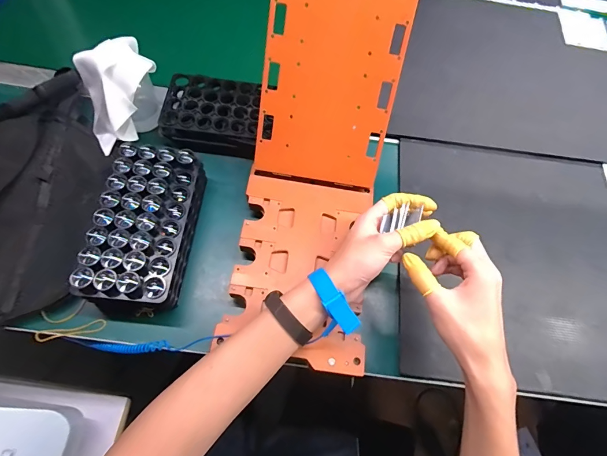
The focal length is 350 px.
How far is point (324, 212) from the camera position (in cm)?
45.9

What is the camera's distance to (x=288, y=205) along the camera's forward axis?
45.7 centimetres

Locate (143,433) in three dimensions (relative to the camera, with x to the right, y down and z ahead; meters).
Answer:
(-0.138, 0.177, 0.300)

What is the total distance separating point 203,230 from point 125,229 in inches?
4.15

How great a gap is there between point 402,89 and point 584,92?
32.5cm

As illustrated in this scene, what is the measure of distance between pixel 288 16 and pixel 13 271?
17.33 inches

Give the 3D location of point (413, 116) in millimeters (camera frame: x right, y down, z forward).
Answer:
(183, -185, 578)

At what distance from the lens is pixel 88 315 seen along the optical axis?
41.3 centimetres

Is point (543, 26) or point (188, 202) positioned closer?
point (188, 202)

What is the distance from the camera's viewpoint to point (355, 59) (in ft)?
1.331

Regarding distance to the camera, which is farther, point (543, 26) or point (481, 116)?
point (543, 26)

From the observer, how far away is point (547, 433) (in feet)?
2.983

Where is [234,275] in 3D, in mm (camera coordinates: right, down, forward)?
(-81, 57, 412)

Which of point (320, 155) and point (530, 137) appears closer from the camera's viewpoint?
point (320, 155)

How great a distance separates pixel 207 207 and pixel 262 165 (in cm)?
9.9

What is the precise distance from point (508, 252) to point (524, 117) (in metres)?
0.249

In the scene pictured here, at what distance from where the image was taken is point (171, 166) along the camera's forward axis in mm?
431

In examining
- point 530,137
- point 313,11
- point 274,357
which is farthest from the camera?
point 530,137

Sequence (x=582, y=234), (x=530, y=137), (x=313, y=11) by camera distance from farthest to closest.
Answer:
(x=530, y=137) > (x=582, y=234) > (x=313, y=11)

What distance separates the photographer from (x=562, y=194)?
548 mm

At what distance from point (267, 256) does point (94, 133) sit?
0.309m

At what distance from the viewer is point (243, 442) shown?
61.2 cm

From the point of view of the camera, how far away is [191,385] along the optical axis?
31.4 cm
